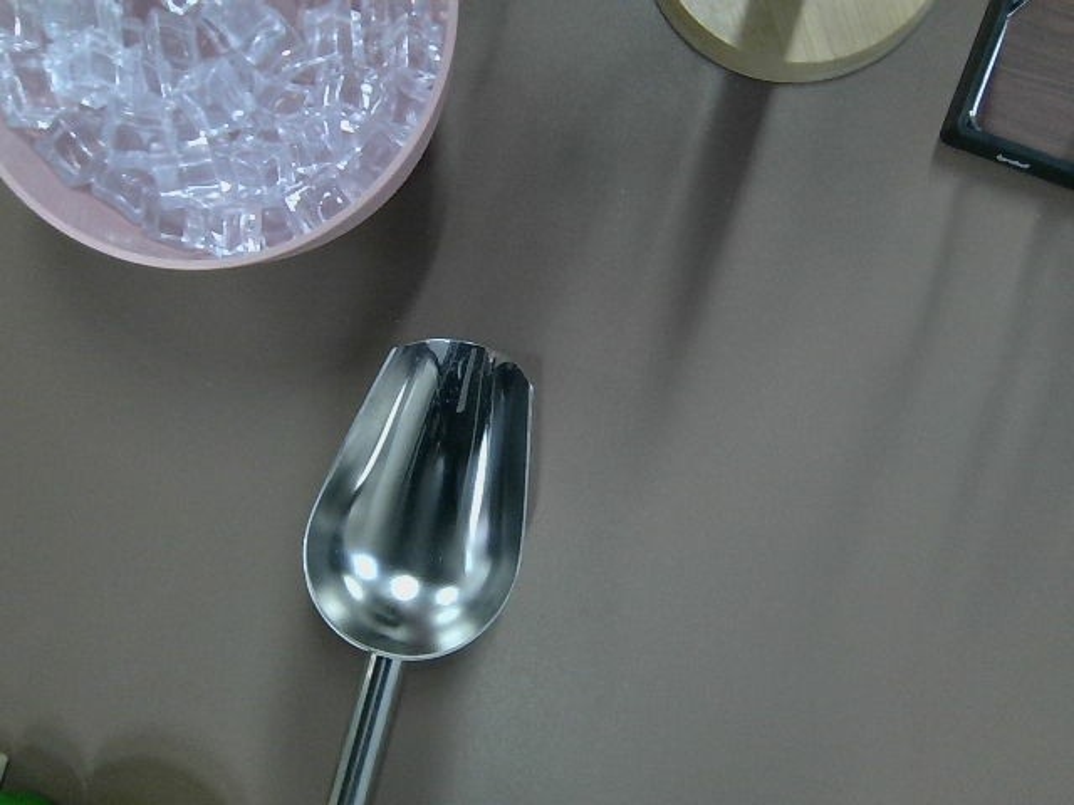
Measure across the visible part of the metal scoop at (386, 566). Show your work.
Physical size ≈ 9.5 cm
Edges: (306, 532), (497, 614)
Size in the image = √((497 - 306)² + (614 - 532)²) = 208 px
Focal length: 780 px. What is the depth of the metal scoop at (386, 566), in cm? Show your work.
Depth = focal length · physical size / size in the image = 780 · 9.5 / 208 = 35.6 cm
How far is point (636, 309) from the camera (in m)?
0.384
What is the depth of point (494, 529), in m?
0.364
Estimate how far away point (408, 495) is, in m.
0.361
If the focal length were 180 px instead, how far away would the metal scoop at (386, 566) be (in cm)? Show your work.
Depth = focal length · physical size / size in the image = 180 · 9.5 / 208 = 8.2 cm
